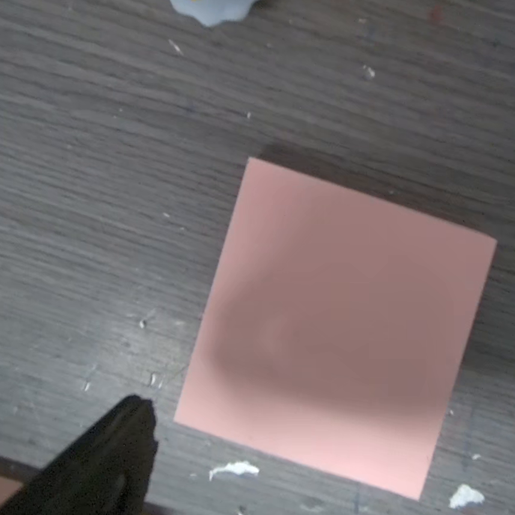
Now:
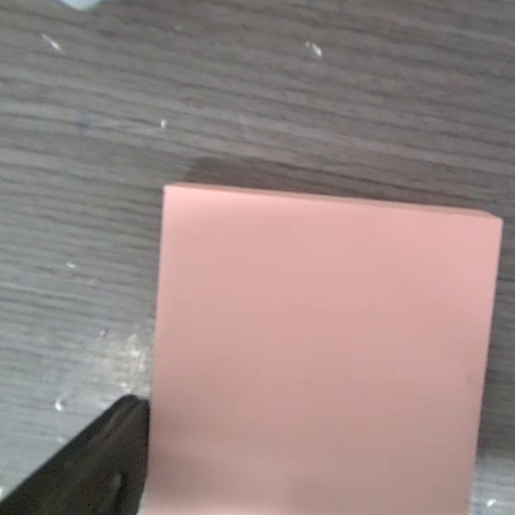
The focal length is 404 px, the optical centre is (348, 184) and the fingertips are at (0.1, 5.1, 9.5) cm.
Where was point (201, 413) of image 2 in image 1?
[236, 346]
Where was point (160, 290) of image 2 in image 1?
[225, 246]
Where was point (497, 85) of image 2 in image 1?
[510, 114]
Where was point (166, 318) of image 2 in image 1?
[224, 269]
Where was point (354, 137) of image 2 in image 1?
[393, 142]
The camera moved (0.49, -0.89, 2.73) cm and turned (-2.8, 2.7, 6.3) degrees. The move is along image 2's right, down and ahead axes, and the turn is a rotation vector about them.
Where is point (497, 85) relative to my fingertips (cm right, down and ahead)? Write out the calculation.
Match in image 1: (510, 114)
Lens distortion: small, but non-square pixels can throw off triangulation
Depth by eye ≈ 10.0 cm
Right of the camera = (x - centre x) · depth / focal length = (497 - 348) · 10.0 / 404 = 3.7 cm
Down from the camera = (y - centre y) · depth / focal length = (85 - 184) · 10.0 / 404 = -2.5 cm
From the fingertips = (right, down, depth) - fingertips = (3.7, -2.5, 10.0) - (0.1, 5.1, 9.5) = (3.6, -7.6, 0.5) cm
If I closed now, would that point be between the fingertips? no
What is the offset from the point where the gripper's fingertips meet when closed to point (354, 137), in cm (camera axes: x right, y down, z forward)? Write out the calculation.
Match in image 1: (393, 142)
Lens distortion: small
With the camera's turn undone = (393, 142) rotated by (2.8, -2.7, -6.3) degrees = (368, 118)
Disparity in y = 118 - 137 = -19 px
Pixels from centre = 118 - 184 = -66 px
Depth = (focal length · move down - pixels from centre · move ahead) / disparity = (404 · (-0.89) - (-66) · 2.73) / (-19) = (-359.56 - (-180.18)) / (-19) = -179.38 / (-19) = 9.4 cm
Right of the camera = (x - centre x) · depth / focal length = (354 - 348) · 9.4 / 404 = 0.1 cm
Down from the camera = (y - centre y) · depth / focal length = (137 - 184) · 9.4 / 404 = -1.1 cm
From the fingertips = (right, down, depth) - fingertips = (0.1, -1.1, 9.4) - (0.1, 5.1, 9.5) = (0.0, -6.2, -0.1) cm
If I closed now, would that point be between the fingertips? no
